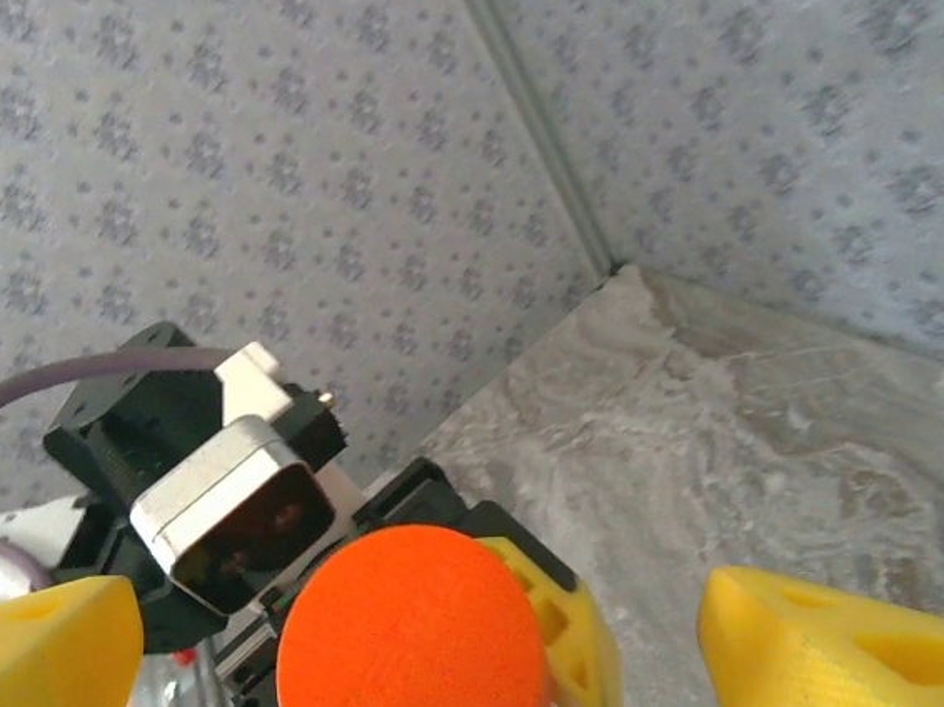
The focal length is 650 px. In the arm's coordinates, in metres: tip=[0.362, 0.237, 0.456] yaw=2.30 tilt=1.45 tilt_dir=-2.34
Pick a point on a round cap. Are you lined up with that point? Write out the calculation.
Round cap: pixel (414, 639)
Going straight down, the gripper lands at: (507, 700)
Gap right in the picture ≈ -0.013 m
Gap up in the picture ≈ 0.011 m
Picture right, in the arm's axes = (cos(yaw), sin(yaw)) = (cos(2.30), sin(2.30)) = (-0.666, 0.746)
Picture up, in the arm's axes = (-sin(yaw), cos(yaw)) = (-0.746, -0.666)
Move = gap right × picture right + gap up × picture up = -0.013 × (-0.666, 0.746) + 0.011 × (-0.746, -0.666) = (0.000, -0.017) m
Goal = tip + move = (0.362, 0.237) + (0.000, -0.017) = (0.362, 0.220) m
Distance to move = √(0.000² + (-0.017)²) = 0.017 m
Lined up (within 0.02 m)? 0.017 < 0.02, so yes
